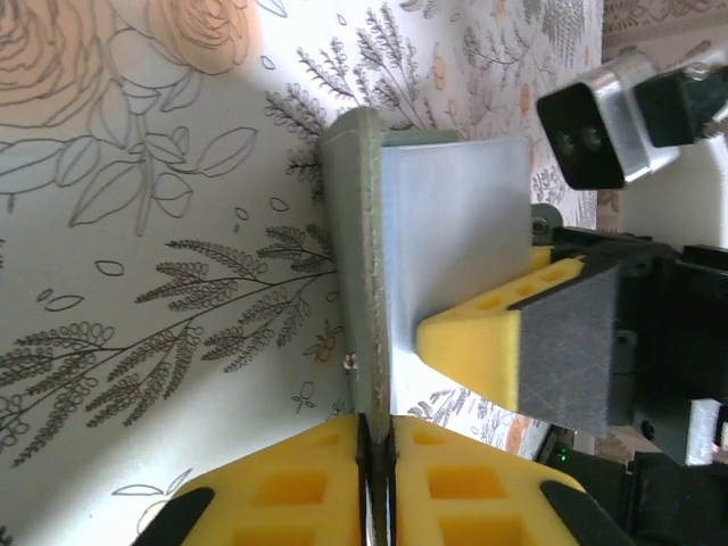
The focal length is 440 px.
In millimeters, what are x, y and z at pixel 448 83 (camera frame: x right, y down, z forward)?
(37, -87, 202)

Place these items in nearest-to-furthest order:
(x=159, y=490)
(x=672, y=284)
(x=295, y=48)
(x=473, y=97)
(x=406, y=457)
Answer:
(x=406, y=457) → (x=159, y=490) → (x=295, y=48) → (x=672, y=284) → (x=473, y=97)

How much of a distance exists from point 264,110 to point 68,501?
97 mm

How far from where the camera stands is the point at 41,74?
0.076 metres

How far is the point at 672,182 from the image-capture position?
157 mm

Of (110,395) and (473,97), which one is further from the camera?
(473,97)

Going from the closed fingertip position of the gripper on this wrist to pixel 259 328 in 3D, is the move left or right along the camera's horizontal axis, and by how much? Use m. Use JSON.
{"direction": "left", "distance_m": 0.031}

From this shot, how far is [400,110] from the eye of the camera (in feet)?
0.559

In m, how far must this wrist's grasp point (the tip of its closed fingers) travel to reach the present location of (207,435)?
0.045

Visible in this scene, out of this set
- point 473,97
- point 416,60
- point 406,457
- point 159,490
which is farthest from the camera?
point 473,97

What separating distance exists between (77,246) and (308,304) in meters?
0.066

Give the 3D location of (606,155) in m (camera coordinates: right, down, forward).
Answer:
(0.083, -0.041, 0.153)

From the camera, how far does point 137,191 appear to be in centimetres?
9.1

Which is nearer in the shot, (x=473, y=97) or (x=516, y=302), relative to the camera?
(x=516, y=302)

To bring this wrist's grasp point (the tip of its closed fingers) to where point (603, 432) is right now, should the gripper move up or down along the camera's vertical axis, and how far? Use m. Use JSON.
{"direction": "down", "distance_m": 0.019}

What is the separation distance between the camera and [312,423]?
0.465 ft

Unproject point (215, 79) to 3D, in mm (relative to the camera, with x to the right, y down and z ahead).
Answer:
(-36, -46, 104)

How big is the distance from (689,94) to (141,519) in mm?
187

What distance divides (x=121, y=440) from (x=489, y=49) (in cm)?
24.5

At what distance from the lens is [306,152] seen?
0.427 feet

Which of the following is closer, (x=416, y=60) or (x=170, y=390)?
(x=170, y=390)

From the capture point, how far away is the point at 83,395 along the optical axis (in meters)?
0.085

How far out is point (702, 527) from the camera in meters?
0.322

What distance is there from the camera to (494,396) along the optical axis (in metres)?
0.145

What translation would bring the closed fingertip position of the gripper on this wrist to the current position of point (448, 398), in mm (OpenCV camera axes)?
(40, 30, 135)

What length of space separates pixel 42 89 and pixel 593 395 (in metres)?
0.164

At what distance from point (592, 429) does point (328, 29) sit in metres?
0.154
